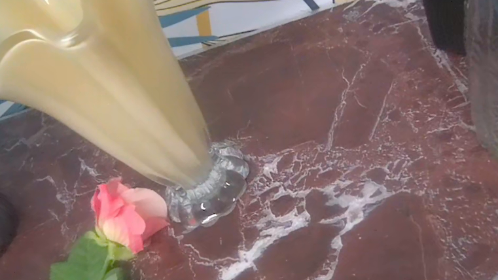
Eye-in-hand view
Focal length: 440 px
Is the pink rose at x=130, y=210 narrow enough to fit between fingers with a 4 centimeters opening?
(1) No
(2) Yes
1

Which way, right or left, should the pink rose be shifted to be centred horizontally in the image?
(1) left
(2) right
2

